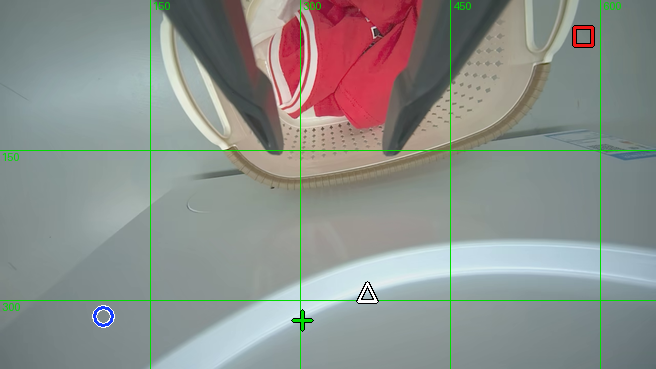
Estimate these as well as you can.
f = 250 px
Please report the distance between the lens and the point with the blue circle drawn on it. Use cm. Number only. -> 14.7
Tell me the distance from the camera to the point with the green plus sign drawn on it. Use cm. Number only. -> 14.2
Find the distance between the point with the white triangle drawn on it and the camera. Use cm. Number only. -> 16.1
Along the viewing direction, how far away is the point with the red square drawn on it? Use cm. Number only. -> 34.0
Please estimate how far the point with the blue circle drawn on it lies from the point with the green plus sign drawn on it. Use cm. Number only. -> 12.5
